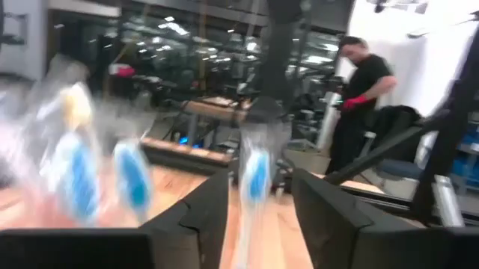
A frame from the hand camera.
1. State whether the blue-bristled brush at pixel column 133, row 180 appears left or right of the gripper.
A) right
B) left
B
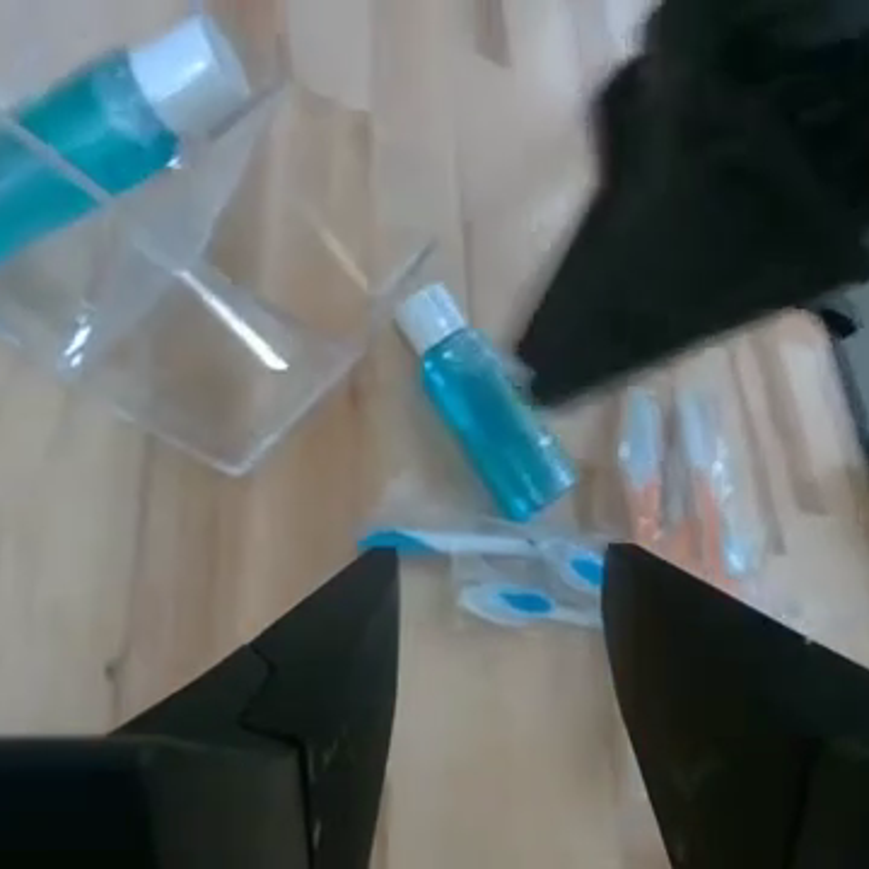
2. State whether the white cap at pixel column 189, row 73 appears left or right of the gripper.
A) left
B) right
A
